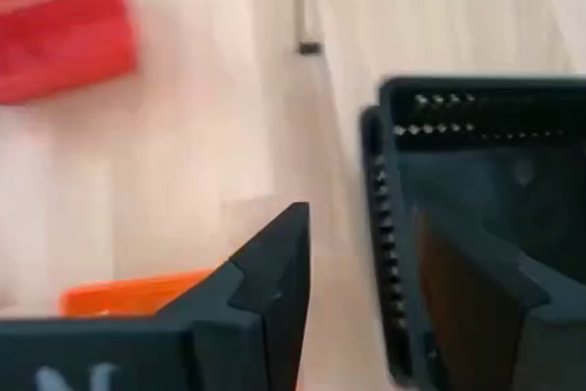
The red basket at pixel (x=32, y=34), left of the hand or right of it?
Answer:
left
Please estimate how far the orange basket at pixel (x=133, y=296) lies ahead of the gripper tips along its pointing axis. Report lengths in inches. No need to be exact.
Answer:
7 inches
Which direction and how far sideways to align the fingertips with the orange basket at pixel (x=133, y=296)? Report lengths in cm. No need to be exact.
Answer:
left by 16 centimetres
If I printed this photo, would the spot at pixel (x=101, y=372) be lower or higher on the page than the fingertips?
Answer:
lower
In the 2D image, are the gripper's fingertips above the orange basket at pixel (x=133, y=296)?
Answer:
yes
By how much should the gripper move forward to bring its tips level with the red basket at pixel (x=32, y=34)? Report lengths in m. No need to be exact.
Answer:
0.32 metres
